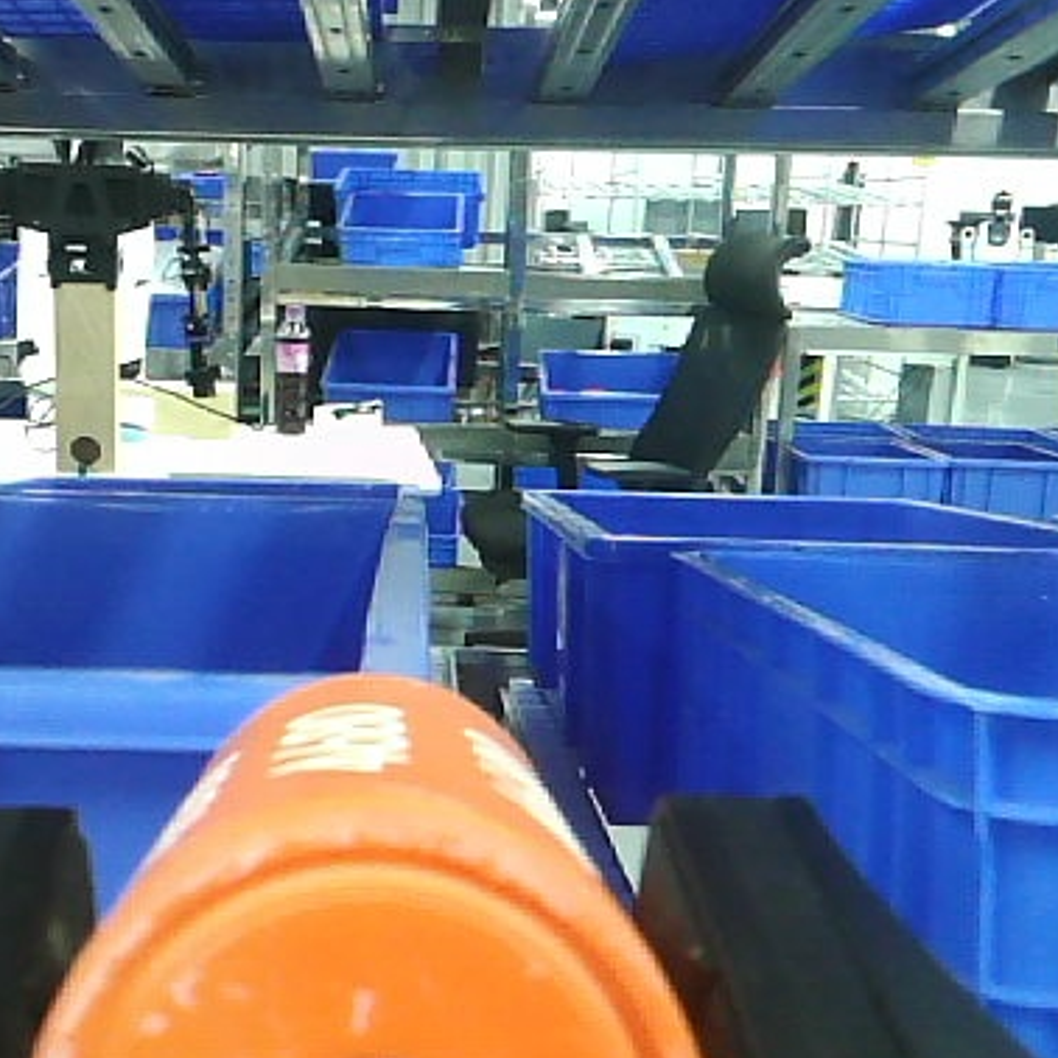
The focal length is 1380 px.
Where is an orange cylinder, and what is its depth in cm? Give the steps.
Pixel: (362, 1009)
Edge pixels: (85, 950), (650, 950)
Size in the image = 650 − 85 = 565 px
Actual size ≈ 3.6 cm
Depth = focal length × actual size / size in the image = 1380 × 3.6 / 565 = 8.8 cm
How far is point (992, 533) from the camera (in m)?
1.010
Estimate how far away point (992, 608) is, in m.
0.745
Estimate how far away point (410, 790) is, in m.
0.095
